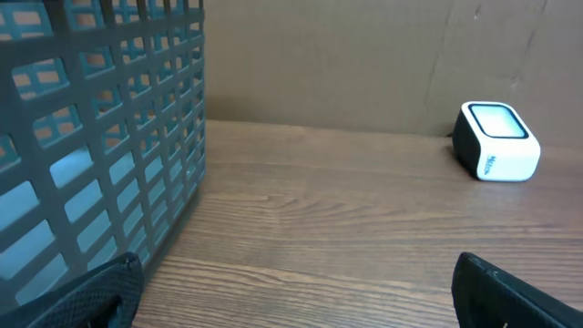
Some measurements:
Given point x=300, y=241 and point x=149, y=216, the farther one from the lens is point x=300, y=241.
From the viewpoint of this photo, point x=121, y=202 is 8.0 inches away.
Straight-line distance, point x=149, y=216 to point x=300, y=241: 6.4 inches.
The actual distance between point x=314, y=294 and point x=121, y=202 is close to 7.2 inches.
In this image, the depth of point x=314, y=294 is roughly 10.9 inches.
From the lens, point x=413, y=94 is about 22.7 inches away.
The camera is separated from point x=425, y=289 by 11.2 inches.
